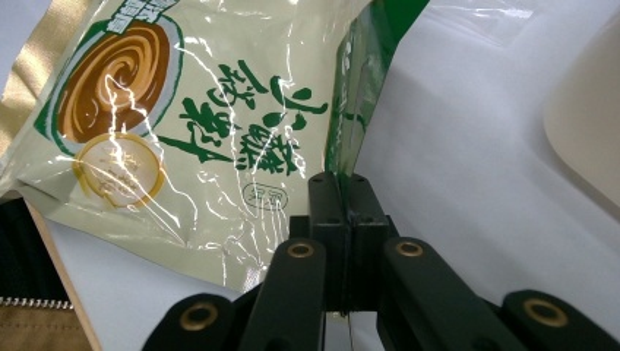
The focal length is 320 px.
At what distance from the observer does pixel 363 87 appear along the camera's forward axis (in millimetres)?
88

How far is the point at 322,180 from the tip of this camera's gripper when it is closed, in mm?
18

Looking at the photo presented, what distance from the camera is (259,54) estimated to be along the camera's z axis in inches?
5.35

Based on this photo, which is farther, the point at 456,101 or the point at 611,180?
the point at 456,101

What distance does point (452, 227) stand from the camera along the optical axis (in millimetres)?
107

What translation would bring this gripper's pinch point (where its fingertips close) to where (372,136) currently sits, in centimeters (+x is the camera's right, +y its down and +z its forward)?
(1.5, -2.1, 1.0)

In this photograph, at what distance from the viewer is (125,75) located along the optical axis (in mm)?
122

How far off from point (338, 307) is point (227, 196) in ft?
0.189

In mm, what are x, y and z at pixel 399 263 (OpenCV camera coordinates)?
(18, 18, 63)

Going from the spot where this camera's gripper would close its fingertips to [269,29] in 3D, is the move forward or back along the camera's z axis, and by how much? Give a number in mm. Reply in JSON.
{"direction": "forward", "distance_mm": 29}

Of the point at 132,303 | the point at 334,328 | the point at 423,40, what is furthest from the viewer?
the point at 423,40

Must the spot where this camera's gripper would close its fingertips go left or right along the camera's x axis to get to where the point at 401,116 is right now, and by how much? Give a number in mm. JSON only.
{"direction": "right", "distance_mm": 27}

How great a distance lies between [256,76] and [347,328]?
9.9cm

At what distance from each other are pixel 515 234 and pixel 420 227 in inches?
1.18

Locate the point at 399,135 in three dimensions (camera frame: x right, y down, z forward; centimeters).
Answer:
(3.4, -1.5, 12.1)

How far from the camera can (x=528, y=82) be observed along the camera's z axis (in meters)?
0.121

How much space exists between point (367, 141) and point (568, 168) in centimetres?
6.8

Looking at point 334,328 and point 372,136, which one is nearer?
point 334,328

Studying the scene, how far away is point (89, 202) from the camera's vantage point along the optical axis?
0.347 ft

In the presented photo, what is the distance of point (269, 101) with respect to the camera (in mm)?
128

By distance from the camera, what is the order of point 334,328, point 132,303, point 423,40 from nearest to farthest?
point 334,328
point 132,303
point 423,40

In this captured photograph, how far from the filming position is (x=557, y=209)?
0.342 feet

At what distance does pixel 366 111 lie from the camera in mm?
91

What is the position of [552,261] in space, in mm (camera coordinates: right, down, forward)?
(76, 27, 99)

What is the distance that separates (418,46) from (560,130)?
0.063 m

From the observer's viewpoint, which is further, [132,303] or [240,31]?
[240,31]
